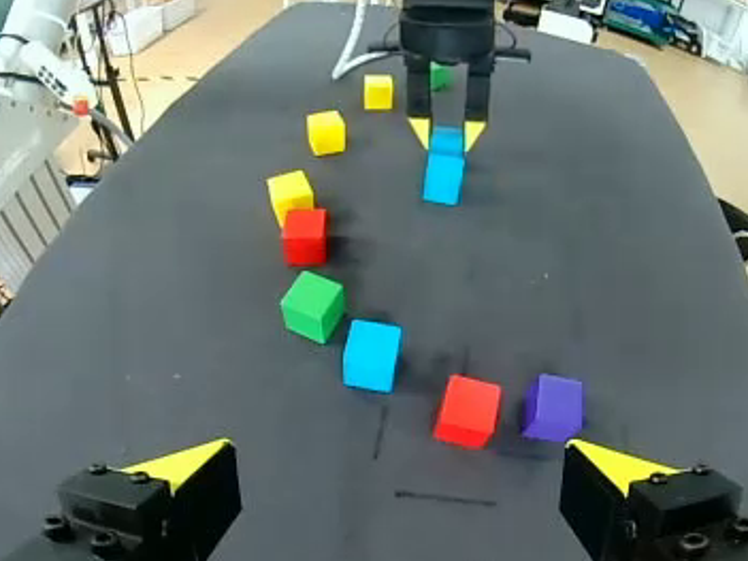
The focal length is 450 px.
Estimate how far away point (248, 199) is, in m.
0.370
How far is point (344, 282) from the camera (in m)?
0.322
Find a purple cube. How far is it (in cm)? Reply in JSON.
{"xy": [553, 417], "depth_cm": 24.0}
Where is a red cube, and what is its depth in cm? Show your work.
Location: (472, 406)
Edges: (442, 406), (496, 419)
Apparent size = √((496 - 442)² + (419 - 406)²) = 56 px
True size ≈ 3.0 cm
Distance = focal length · true size / apparent size = 450 · 3.0 / 56 = 24.1 cm
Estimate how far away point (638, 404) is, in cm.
27.6
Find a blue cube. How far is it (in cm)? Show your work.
Location: (371, 342)
Edges: (365, 389), (376, 322)
Apparent size = √((376 - 365)² + (389 - 322)²) = 68 px
True size ≈ 4.1 cm
Distance = focal length · true size / apparent size = 450 · 4.1 / 68 = 27.1 cm
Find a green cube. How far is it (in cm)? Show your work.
Location: (314, 303)
Edges: (298, 334), (327, 277)
Apparent size = √((327 - 298)² + (334 - 277)²) = 64 px
True size ≈ 4.1 cm
Distance = focal length · true size / apparent size = 450 · 4.1 / 64 = 28.8 cm
